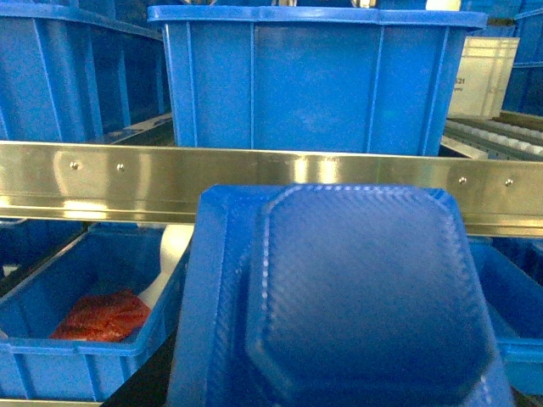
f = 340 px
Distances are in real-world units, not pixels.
measured distance the point at (74, 292) to the point at (312, 48) ... 94 cm
which farther the point at (312, 48) vs the point at (104, 295) ... the point at (104, 295)
the point at (470, 116) distance from the point at (104, 295) ... 120 cm
